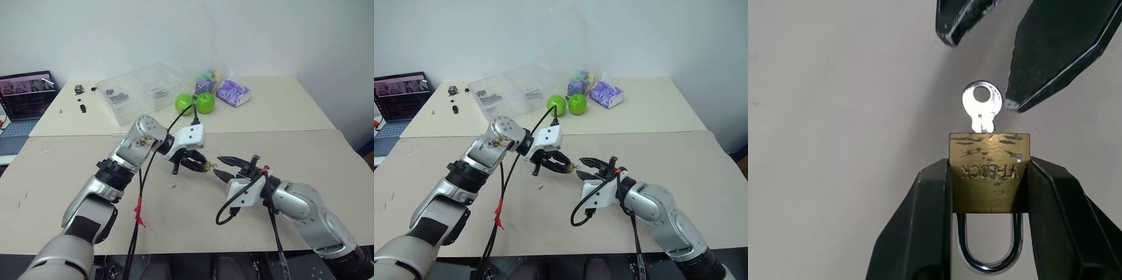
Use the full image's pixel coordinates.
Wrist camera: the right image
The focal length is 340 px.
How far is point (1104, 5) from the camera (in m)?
0.091
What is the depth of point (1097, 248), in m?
0.063
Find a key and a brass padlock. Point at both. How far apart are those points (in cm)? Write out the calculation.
Key: at (981, 108), depth ~ 10.2 cm
Brass padlock: at (989, 172), depth ~ 9.3 cm
Difference in the image plane ~ 1.9 cm
Depth difference = 10.2 - 9.3 = 0.9 cm
Straight-line distance = sqrt(difference in the image plane**2 + depth difference**2) = sqrt(1.9**2 + 0.9**2) = 2.1 cm
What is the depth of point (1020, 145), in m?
0.095
